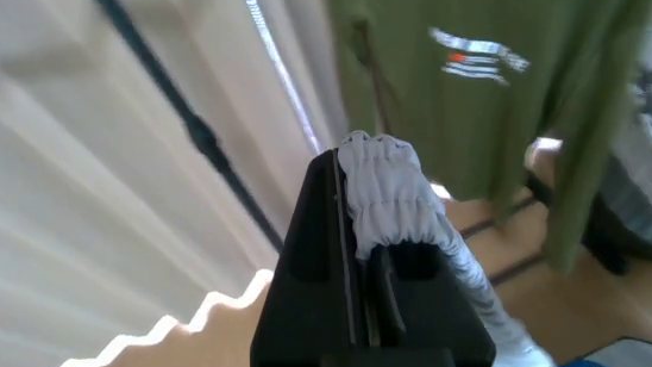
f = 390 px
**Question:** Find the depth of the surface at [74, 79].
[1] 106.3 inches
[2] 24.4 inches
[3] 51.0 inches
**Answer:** [2]

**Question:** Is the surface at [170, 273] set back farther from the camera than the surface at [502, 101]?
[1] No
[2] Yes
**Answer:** [2]

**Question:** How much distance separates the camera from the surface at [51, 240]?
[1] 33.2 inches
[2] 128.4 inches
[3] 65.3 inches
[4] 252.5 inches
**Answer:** [1]

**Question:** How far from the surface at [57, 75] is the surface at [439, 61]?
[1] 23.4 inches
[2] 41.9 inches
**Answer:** [1]

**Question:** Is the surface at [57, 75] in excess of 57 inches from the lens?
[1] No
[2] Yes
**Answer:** [1]

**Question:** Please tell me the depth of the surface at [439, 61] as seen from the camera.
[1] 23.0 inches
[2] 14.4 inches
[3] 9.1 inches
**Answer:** [1]

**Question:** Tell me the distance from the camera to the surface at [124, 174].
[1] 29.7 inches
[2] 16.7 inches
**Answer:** [1]

